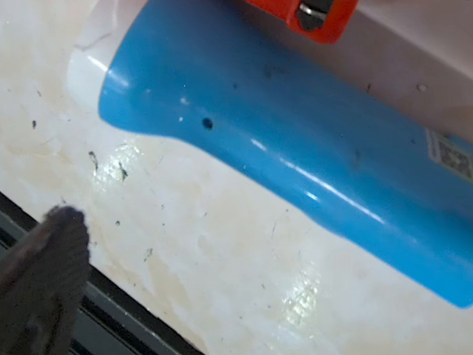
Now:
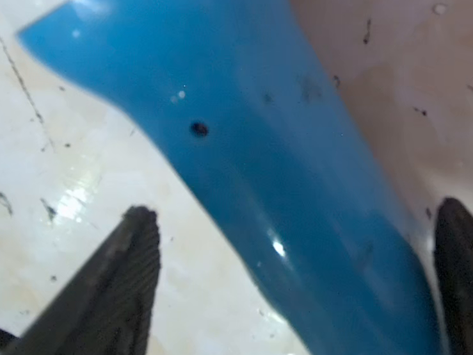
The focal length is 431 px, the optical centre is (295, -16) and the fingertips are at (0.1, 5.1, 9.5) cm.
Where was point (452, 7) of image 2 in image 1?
[431, 88]
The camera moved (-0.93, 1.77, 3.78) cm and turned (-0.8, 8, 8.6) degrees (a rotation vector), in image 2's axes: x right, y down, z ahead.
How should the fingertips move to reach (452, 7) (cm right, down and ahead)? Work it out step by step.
Match in image 1: (431, 88)
Lens distortion: small
With the camera's turn undone = (431, 88) rotated by (0.8, -8, -8.6) degrees = (380, 62)
Shift in x = 380 - 452 = -72 px
Pixels from centre = 380 - 295 = 85 px
Depth = (focal length * move right - pixels from centre * move ahead) / shift = (431 * (-0.93) - 85 * 3.78) / (-72) = (-400.83 - 321.3) / (-72) = -722.13 / (-72) = 10.0 cm
Right of the camera = (x - centre x) * depth / focal length = (452 - 295) * 10.0 / 431 = 3.6 cm
Down from the camera = (y - centre y) * depth / focal length = (7 - (-16)) * 10.0 / 431 = 0.5 cm
Offset = (right, down, depth) - fingertips = (3.6, 0.5, 10.0) - (0.1, 5.1, 9.5) = (3.5, -4.6, 0.5) cm
Between the fingers? no
